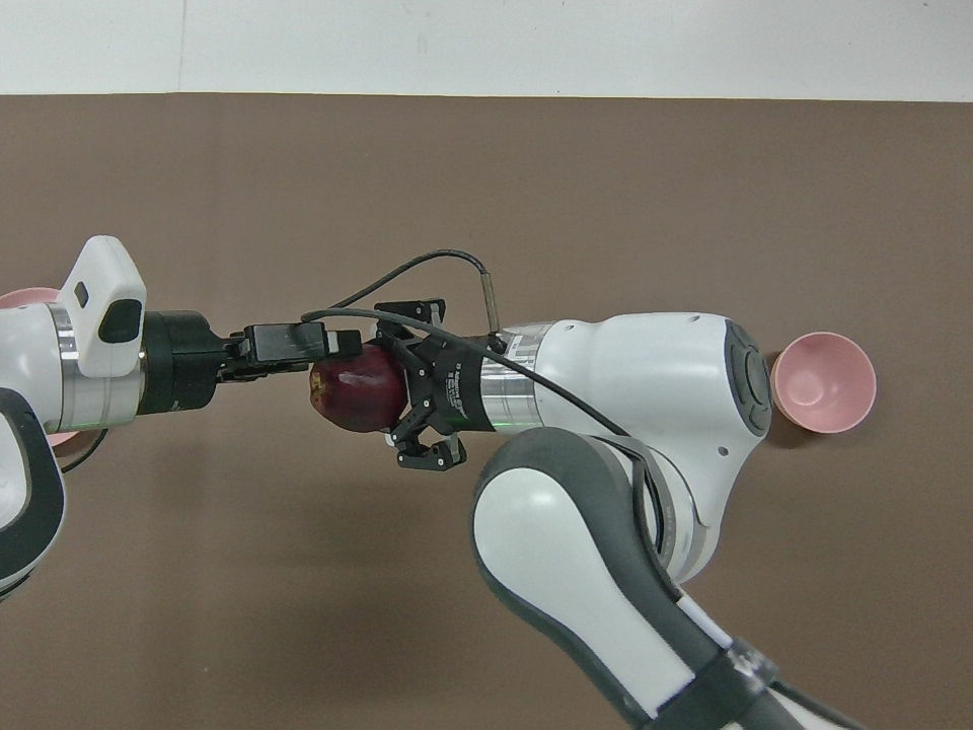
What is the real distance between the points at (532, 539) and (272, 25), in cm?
86.3
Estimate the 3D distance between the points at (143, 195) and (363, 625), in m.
0.612
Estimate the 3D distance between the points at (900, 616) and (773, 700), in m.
0.681
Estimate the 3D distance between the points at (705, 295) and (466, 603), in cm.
49.2
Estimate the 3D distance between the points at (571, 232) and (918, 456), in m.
0.517
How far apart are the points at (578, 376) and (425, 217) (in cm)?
51.8
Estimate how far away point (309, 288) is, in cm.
89.3
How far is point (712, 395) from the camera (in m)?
0.396
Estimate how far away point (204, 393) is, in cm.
51.8
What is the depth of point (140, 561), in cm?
82.5
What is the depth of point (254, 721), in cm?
81.8
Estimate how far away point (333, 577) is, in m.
0.846
